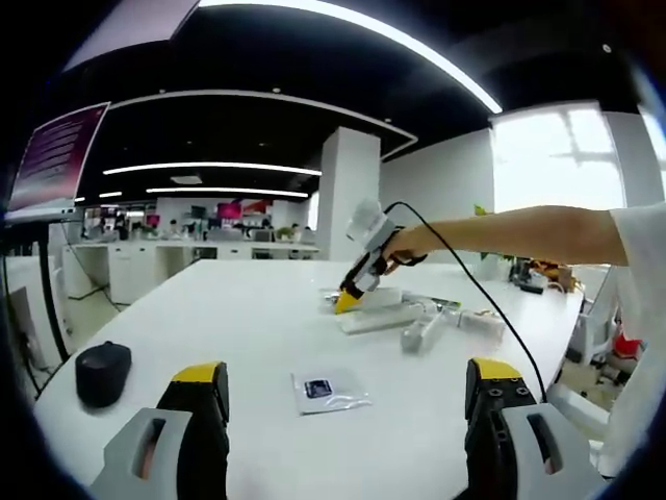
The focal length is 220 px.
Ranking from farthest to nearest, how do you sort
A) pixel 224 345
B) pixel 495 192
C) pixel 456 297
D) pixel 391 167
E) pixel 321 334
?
pixel 391 167
pixel 495 192
pixel 456 297
pixel 321 334
pixel 224 345

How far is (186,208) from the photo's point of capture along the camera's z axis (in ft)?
14.680

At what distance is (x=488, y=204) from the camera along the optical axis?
2.154 m

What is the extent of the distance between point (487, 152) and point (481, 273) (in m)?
2.161

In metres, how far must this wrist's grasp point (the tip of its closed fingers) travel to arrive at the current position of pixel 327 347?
0.149

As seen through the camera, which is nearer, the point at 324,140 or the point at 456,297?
the point at 456,297

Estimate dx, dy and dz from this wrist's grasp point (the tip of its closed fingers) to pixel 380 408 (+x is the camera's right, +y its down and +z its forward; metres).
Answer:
(0.034, 0.072, 0.029)

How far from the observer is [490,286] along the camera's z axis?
0.726 m

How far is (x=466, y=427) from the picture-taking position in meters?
0.118

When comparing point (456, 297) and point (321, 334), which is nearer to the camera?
point (321, 334)

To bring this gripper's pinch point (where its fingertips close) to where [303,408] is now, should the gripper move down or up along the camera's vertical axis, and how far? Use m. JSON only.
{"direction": "down", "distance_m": 0.068}

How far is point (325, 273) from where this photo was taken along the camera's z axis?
31.66 inches

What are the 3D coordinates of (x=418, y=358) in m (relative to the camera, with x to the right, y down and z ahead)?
(0.093, 0.117, 0.239)

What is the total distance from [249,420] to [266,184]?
570.9 cm

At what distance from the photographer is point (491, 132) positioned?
1.957 m

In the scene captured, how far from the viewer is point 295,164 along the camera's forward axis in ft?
15.025

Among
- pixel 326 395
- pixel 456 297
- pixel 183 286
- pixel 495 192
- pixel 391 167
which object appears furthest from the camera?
pixel 391 167

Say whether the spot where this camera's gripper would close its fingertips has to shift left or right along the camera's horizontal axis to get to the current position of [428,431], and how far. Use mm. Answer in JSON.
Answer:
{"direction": "right", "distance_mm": 68}

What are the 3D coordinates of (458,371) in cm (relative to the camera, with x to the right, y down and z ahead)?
(13.2, 12.4, 20.4)

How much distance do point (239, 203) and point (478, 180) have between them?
4.846m

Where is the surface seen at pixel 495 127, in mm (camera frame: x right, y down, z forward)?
(1940, -1704, 1879)

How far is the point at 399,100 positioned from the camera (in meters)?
2.188

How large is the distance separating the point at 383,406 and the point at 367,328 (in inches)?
6.66

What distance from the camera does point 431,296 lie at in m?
0.555

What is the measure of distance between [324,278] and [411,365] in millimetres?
499

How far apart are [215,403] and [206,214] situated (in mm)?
5723
